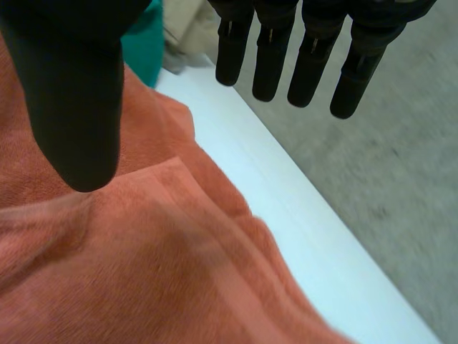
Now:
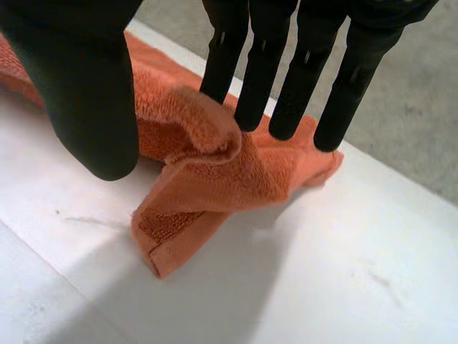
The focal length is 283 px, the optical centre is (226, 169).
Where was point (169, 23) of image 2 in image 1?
[269, 111]
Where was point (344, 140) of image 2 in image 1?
[402, 295]
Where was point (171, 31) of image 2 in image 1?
[268, 118]
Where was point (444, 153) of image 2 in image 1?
out of view
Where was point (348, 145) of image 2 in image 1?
[404, 304]
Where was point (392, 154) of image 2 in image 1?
[455, 338]
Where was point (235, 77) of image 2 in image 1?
[311, 184]
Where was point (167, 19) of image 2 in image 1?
[268, 107]
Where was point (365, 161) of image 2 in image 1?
[418, 334]
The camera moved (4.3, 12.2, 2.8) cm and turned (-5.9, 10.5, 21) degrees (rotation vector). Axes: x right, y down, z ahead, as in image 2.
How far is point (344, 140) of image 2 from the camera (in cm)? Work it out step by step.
Same point in image 1: (402, 295)
Lens distortion: small
Without the rotation = (402, 295) rotated by (5.9, -10.5, -21) degrees = (358, 199)
Disparity in y = 199 − 140 = 59 px
Pixels from centre = 199 − 169 = 30 px
Depth = (focal length × move down − pixels from centre × move ahead) ÷ disparity = (283 × 12.2 − 30 × 2.8) ÷ 59 = (3452.6 − 84) ÷ 59 = 3368.6 ÷ 59 = 57.1 cm
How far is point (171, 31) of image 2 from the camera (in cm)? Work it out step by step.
Same point in image 1: (268, 118)
Lens distortion: small
Without the rotation = (268, 118) rotated by (5.9, -10.5, -21) degrees = (190, 86)
Disparity in y = 86 − 31 = 55 px
Pixels from centre = 86 − 169 = -83 px
Depth = (focal length × move down − pixels from centre × move ahead) ÷ disparity = (283 × 12.2 − (-83) × 2.8) ÷ 55 = (3452.6 − (-232.4)) ÷ 55 = 3685 ÷ 55 = 67.0 cm
